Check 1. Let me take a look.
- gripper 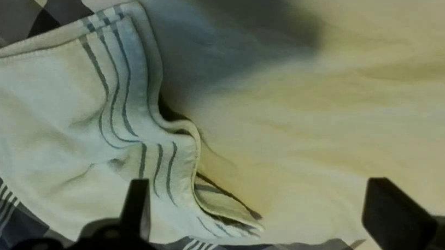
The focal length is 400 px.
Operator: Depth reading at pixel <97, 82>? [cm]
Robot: 44.8
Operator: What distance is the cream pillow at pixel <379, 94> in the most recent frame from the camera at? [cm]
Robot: 39.0
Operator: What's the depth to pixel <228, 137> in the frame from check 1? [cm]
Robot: 43.1
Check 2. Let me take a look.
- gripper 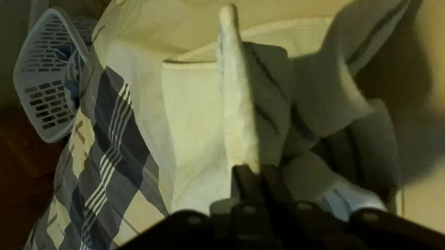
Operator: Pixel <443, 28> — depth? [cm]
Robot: 30.2
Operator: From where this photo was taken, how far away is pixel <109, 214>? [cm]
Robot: 76.0
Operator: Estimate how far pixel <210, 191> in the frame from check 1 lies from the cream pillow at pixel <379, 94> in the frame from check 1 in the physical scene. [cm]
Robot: 19.9
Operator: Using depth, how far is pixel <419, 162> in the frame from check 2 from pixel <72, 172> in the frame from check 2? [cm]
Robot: 70.5
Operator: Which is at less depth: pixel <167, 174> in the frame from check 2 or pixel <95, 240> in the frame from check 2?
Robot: pixel <167, 174> in the frame from check 2
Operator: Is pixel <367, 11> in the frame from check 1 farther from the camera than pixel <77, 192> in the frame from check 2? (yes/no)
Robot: no
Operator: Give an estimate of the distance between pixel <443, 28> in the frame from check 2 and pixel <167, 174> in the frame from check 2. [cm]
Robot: 36.0
